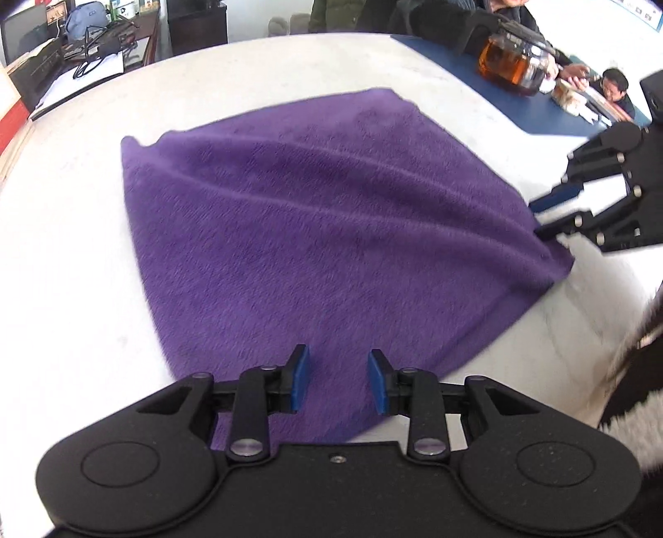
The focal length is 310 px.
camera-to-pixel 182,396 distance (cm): 8.2
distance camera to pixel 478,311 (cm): 17.9
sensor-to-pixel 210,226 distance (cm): 18.4
